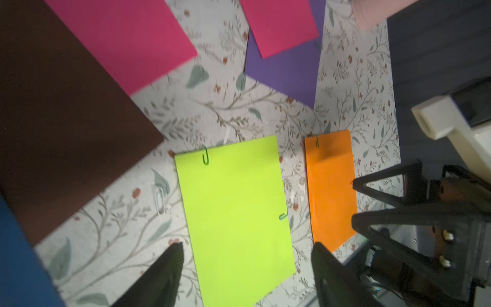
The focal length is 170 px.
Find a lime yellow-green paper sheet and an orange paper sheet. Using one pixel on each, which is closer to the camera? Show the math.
Lime yellow-green paper sheet: at (232, 191), depth: about 22.7 cm
Orange paper sheet: at (330, 159), depth: about 33.0 cm
Depths: 22.7 < 33.0
Answer: lime yellow-green paper sheet
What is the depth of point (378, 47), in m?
0.439
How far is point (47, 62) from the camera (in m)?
0.141
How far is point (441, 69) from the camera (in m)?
0.451
